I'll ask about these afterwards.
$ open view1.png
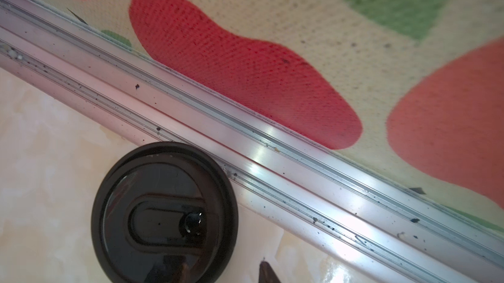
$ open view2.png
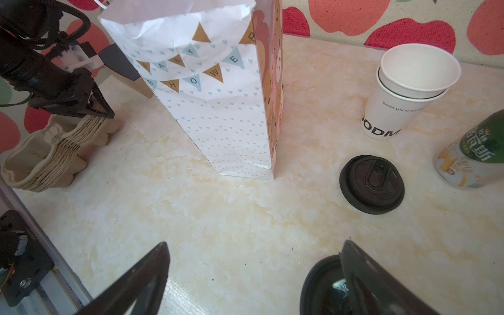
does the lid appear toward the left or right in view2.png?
right
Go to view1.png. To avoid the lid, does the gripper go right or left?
right
